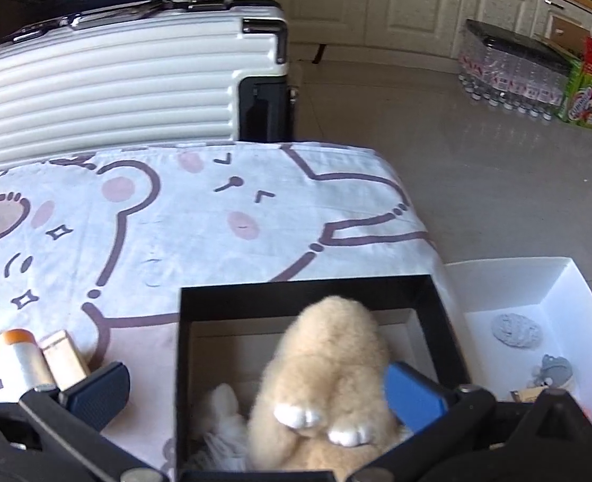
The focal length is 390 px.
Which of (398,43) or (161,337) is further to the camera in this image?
(398,43)

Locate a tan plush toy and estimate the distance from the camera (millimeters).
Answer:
[326,367], 242 millimeters

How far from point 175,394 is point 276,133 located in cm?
42.7

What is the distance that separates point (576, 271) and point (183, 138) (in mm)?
638

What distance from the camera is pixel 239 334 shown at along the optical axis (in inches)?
13.07

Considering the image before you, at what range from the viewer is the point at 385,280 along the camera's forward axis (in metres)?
0.312

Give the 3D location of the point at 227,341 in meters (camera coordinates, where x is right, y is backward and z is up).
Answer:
(-0.058, -0.327, -0.086)

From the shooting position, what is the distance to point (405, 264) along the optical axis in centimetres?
41.3

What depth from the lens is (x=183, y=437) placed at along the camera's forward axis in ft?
0.714

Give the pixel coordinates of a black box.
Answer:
(188, 351)

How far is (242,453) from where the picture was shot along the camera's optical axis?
0.222 metres

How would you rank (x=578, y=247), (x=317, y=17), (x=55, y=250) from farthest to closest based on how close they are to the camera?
(x=317, y=17), (x=578, y=247), (x=55, y=250)

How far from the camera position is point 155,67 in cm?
45.5

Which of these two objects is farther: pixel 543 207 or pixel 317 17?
pixel 317 17

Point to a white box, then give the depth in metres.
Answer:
(571, 286), 0.521 metres

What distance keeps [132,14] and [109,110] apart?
0.466ft

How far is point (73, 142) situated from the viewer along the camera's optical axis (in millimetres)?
507

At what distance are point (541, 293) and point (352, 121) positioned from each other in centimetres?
64.7

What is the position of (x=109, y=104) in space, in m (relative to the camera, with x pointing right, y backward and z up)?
(-0.251, -0.478, 0.193)

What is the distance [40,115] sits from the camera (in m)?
0.462
